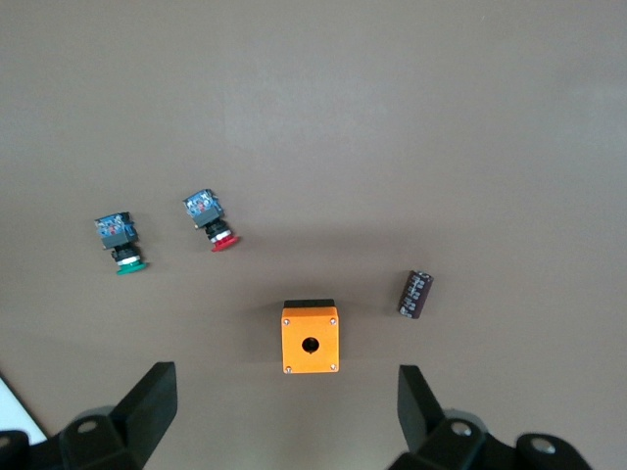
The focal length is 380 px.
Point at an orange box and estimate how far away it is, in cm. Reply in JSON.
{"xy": [310, 322], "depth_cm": 47.7}
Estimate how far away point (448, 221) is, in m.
0.52
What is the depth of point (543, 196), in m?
0.52
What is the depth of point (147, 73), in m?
0.47
